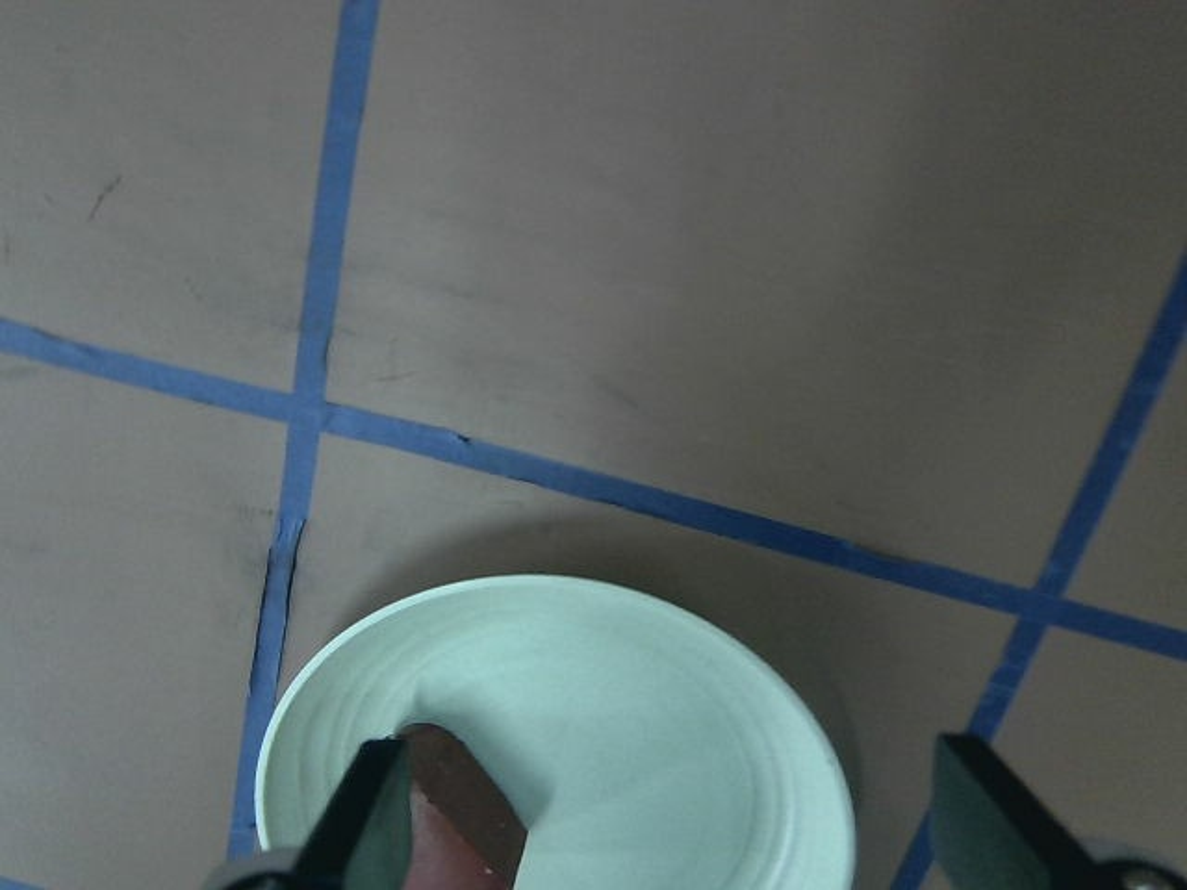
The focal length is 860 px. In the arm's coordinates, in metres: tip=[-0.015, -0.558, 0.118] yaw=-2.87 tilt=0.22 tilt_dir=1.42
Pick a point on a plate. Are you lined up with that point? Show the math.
Plate: pixel (657, 759)
Spot straight below the gripper: (670, 517)
Gap right in the picture ~ -0.004 m
Gap up in the picture ~ -0.090 m
Picture right, in the arm's axes = (cos(yaw), sin(yaw)) = (cos(-2.87), sin(-2.87)) = (-0.963, -0.268)
Picture up, in the arm's axes = (-sin(yaw), cos(yaw)) = (0.268, -0.963)
Move = gap right * picture right + gap up * picture up = -0.004 * (-0.963, -0.268) + (-0.090) * (0.268, -0.963) = (-0.020, 0.088) m
Goal = tip + move = (-0.015, -0.558) + (-0.020, 0.088) = (-0.035, -0.470) m
Length of the move = sqrt((-0.020)**2 + 0.088**2) = 0.090 m
Lined up (within 0.02 m)? 0.090 >= 0.02, so no
